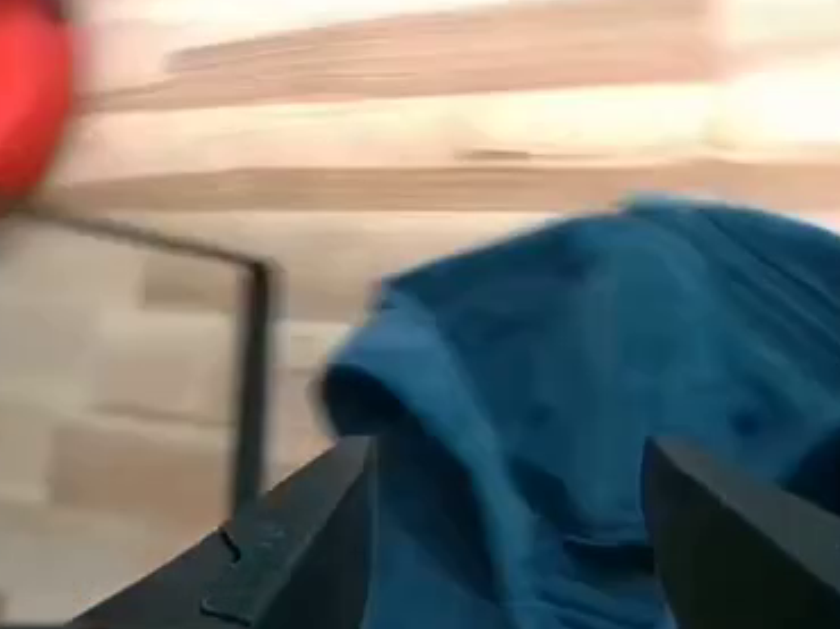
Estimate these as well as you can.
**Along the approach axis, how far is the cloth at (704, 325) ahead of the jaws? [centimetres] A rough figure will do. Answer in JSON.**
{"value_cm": 12}

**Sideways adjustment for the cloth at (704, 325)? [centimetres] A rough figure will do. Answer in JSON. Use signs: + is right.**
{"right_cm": 7}

